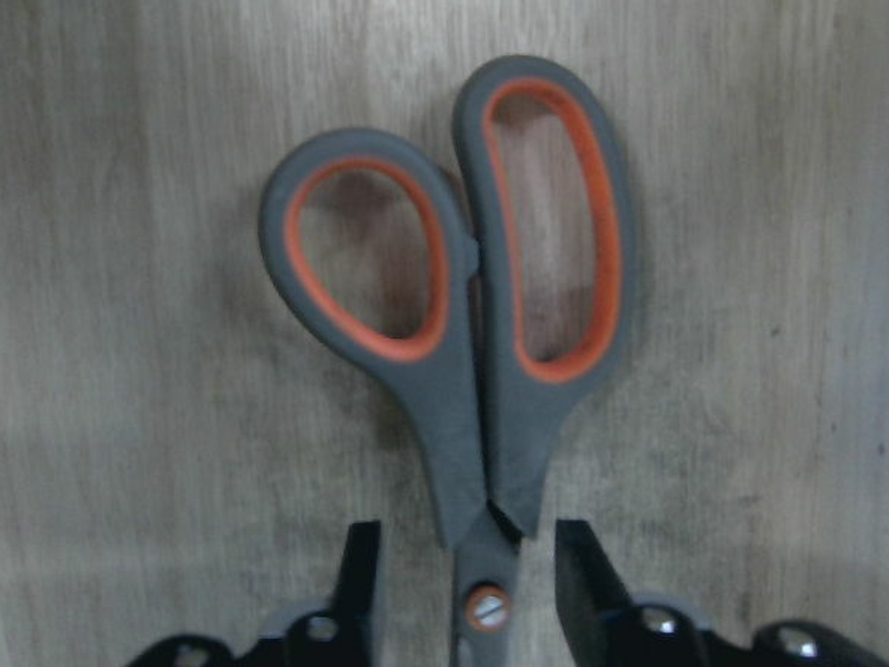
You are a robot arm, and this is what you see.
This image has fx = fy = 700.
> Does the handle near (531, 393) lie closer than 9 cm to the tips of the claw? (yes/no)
yes
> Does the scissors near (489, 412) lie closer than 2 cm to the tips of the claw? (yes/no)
no
